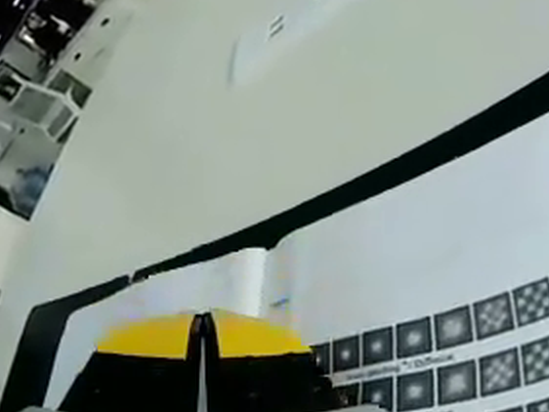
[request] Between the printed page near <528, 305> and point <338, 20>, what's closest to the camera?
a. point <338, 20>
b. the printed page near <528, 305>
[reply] b.
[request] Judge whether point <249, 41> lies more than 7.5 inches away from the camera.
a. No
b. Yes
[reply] b.
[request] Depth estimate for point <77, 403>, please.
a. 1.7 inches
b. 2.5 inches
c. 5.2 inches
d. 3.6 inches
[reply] b.
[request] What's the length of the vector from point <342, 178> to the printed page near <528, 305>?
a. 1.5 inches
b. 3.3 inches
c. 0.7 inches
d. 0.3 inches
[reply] b.
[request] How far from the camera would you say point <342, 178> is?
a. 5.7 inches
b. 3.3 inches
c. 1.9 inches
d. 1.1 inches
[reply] a.
